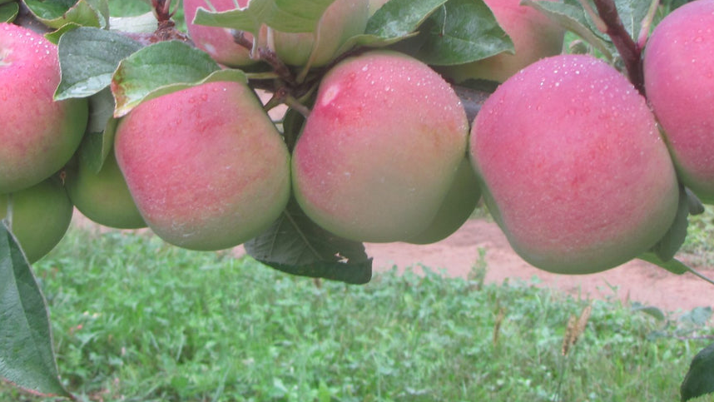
The width of the apple at (x=573, y=166) is 0.080 meters.
The distance from the camera to the cluster of apples is 0.487 meters.
A straight line from the cluster of apples at (x=360, y=109) to the apple at (x=573, y=166) would be 0.082 meters long.
Looking through the camera, the apple at (x=573, y=166) is about 0.467 meters away.
